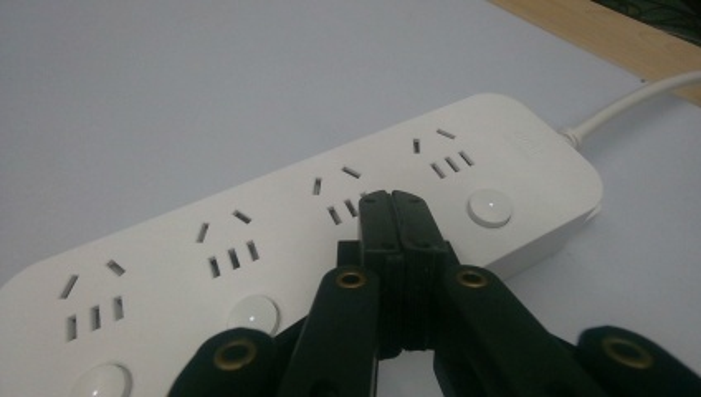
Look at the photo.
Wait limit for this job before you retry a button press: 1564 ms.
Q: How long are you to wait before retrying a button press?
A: 1564 ms
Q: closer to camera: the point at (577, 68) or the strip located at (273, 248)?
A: the strip located at (273, 248)
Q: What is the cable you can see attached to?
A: The end of the power strip
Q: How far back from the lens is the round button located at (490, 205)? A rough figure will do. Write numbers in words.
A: twelve centimetres
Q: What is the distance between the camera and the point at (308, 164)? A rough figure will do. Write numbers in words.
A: fourteen centimetres
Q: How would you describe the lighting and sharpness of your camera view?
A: Dim and slightly soft
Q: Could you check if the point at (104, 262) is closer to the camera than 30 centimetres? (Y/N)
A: Y
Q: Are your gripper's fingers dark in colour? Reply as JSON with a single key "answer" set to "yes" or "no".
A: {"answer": "yes"}
